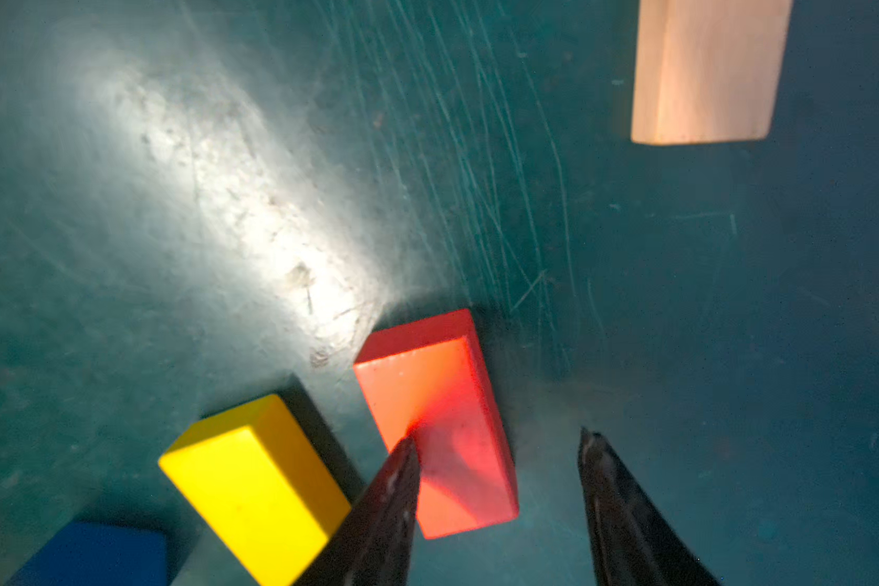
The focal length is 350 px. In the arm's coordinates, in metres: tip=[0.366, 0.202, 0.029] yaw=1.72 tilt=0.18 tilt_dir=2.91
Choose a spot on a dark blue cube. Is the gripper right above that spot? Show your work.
Dark blue cube: at (93, 557)
Where the gripper would land: (506, 456)
Error right in the picture ≈ -0.130 m
Error up in the picture ≈ -0.037 m
Picture right, in the arm's axes = (cos(yaw), sin(yaw)) = (cos(1.72), sin(1.72)) = (-0.149, 0.989)
Picture up, in the arm's axes = (-sin(yaw), cos(yaw)) = (-0.989, -0.149)
Move = error right × picture right + error up × picture up = -0.130 × (-0.149, 0.989) + (-0.037) × (-0.989, -0.149) = (0.056, -0.123) m
Target = tip + move = (0.366, 0.202) + (0.056, -0.123) = (0.422, 0.079) m
Distance to move = √(0.056² + (-0.123)²) = 0.135 m
Lined up (within 0.02 m)? 0.135 ≥ 0.02, so no
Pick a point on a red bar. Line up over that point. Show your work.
Red bar: at (437, 418)
Where the gripper would land: (506, 456)
Error right in the picture ≈ -0.019 m
Error up in the picture ≈ 0.014 m
Picture right, in the arm's axes = (cos(yaw), sin(yaw)) = (cos(1.72), sin(1.72)) = (-0.149, 0.989)
Picture up, in the arm's axes = (-sin(yaw), cos(yaw)) = (-0.989, -0.149)
Move = error right × picture right + error up × picture up = -0.019 × (-0.149, 0.989) + 0.014 × (-0.989, -0.149) = (-0.011, -0.021) m
Target = tip + move = (0.366, 0.202) + (-0.011, -0.021) = (0.355, 0.181) m
Distance to move = √((-0.011)² + (-0.021)²) = 0.024 m
Lined up before the move (within 0.02 m)? 0.024 ≥ 0.02, so no
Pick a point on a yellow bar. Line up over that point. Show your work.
Yellow bar: at (251, 483)
Where the gripper would land: (506, 456)
Error right in the picture ≈ -0.074 m
Error up in the picture ≈ -0.007 m
Picture right, in the arm's axes = (cos(yaw), sin(yaw)) = (cos(1.72), sin(1.72)) = (-0.149, 0.989)
Picture up, in the arm's axes = (-sin(yaw), cos(yaw)) = (-0.989, -0.149)
Move = error right × picture right + error up × picture up = -0.074 × (-0.149, 0.989) + (-0.007) × (-0.989, -0.149) = (0.018, -0.072) m
Target = tip + move = (0.366, 0.202) + (0.018, -0.072) = (0.384, 0.130) m
Distance to move = √(0.018² + (-0.072)²) = 0.074 m
Lined up before the move (within 0.02 m)? 0.074 ≥ 0.02, so no
